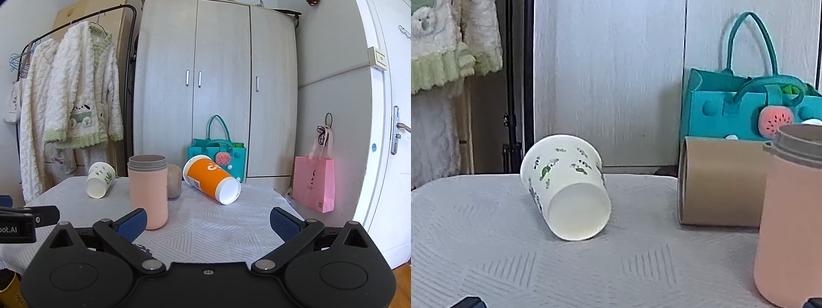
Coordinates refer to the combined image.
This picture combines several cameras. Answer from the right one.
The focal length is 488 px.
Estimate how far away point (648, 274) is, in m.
0.338
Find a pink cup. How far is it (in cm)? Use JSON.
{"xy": [806, 220], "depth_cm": 27.2}
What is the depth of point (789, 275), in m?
0.289
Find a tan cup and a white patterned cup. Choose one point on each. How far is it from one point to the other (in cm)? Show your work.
Tan cup: pixel (722, 181), depth ~ 38.8 cm
White patterned cup: pixel (569, 188), depth ~ 36.4 cm
Gap in the image plane ~ 11.9 cm
Depth gap = 38.8 - 36.4 = 2.4 cm
Straight-line distance = sqrt(gap in the image plane**2 + depth gap**2) = sqrt(11.9**2 + 2.4**2) = 12.1 cm
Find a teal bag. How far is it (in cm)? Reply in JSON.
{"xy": [748, 106], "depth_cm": 92.4}
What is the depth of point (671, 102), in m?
1.108
